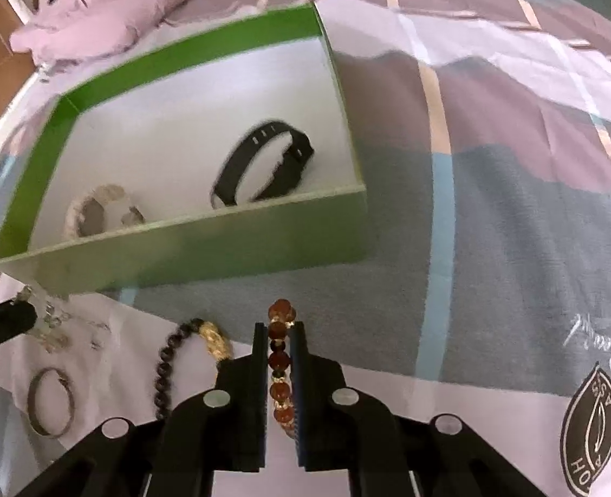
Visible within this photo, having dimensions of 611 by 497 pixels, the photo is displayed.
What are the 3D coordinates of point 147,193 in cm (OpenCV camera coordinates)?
(-13.5, -4.8, 26.2)

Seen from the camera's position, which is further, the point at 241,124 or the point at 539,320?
the point at 241,124

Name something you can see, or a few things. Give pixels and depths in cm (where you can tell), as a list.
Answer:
- silver bangle (39, 410)
- red-brown bead bracelet (278, 359)
- box (205, 249): 17.4 cm

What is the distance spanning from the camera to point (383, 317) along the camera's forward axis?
0.18 meters

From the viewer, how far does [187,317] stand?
0.21 m

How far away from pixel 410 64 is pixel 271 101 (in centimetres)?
13.5

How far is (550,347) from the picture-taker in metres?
0.15

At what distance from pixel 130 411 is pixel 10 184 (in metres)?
0.41

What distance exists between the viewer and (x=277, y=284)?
0.671 ft

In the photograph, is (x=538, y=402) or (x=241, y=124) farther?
(x=241, y=124)

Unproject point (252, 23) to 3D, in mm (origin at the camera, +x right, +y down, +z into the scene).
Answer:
(-43, -196, 239)

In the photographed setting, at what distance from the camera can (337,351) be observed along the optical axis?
0.591 feet

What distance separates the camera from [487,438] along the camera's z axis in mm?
141

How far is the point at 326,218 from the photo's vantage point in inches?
6.11

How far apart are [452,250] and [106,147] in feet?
1.14

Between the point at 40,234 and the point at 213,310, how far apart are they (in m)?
0.19

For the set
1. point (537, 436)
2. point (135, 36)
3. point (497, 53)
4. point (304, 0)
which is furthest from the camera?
point (135, 36)

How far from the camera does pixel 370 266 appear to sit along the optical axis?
199 millimetres
